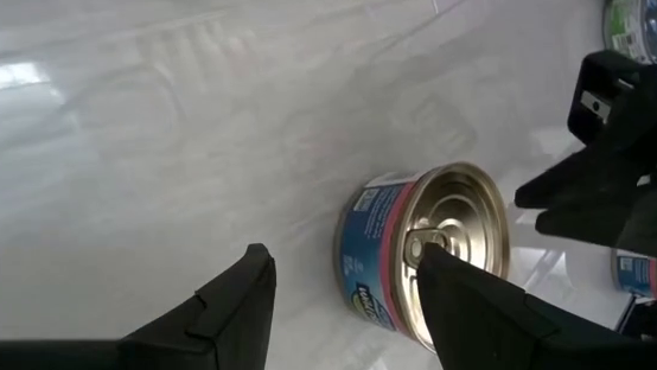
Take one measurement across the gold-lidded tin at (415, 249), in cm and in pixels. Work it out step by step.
Actual span ≈ 8.8 cm
Opposite edges: (355, 310), (489, 177)
Span in pixels = √((489 - 355)² + (310 - 177)²) = 189 px
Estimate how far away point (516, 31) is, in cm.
29.2
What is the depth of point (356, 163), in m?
0.193
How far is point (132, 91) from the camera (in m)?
0.131
